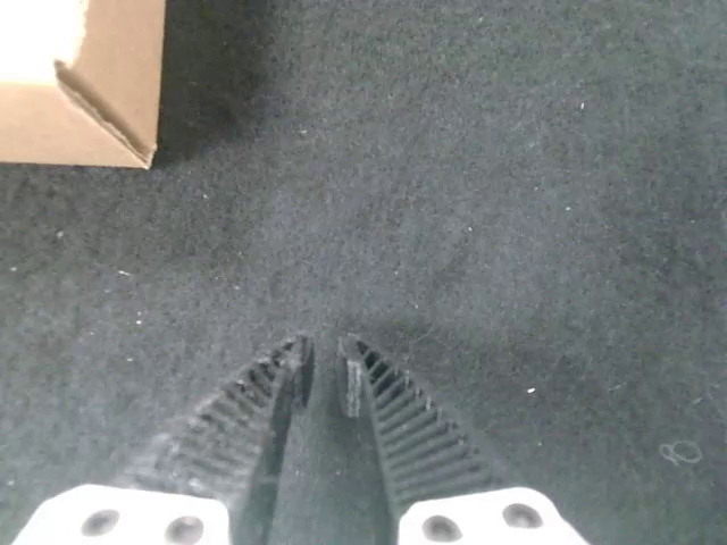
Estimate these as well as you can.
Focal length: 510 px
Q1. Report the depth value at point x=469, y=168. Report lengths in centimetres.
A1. 14.2 centimetres

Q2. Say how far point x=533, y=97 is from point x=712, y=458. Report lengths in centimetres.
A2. 11.3 centimetres

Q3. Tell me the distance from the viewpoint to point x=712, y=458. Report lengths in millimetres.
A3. 142 millimetres

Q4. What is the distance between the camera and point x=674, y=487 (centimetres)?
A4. 14.0 centimetres

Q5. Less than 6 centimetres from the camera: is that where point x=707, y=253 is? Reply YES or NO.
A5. NO

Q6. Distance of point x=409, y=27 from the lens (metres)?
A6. 0.153 metres

